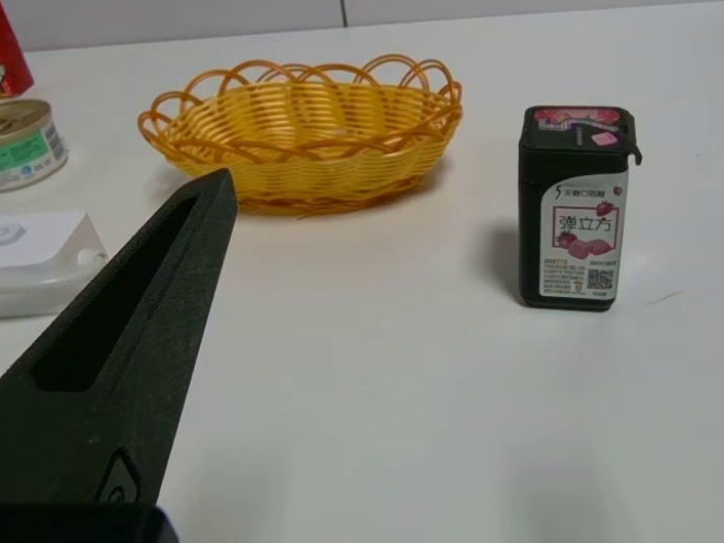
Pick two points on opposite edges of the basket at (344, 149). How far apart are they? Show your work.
Actual size ≈ 17.5 cm
Edges: (150, 143), (455, 130)
Apparent size = sqrt((455 - 150)^2 + (143 - 130)^2) = 305 px
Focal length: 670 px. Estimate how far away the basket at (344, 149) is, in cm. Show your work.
Depth = focal length * actual size / apparent size = 670 * 17.5 / 305 = 38.4 cm
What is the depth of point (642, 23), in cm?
60.2
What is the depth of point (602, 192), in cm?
26.2
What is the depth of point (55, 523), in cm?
5.6
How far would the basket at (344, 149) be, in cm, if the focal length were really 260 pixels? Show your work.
Depth = focal length * actual size / apparent size = 260 * 17.5 / 305 = 14.9 cm
